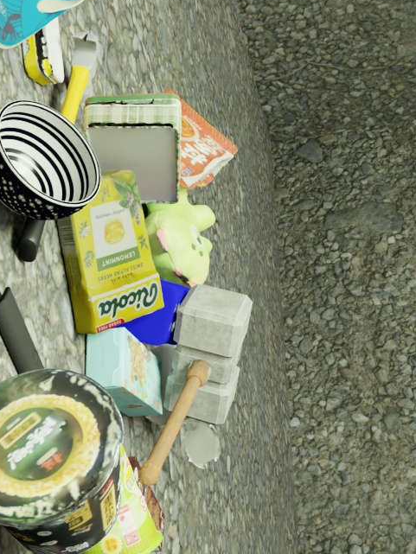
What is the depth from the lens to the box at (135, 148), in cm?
99.3
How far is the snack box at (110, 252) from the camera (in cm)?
94.5
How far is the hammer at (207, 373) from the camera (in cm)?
94.6
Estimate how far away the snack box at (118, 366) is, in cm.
100.7
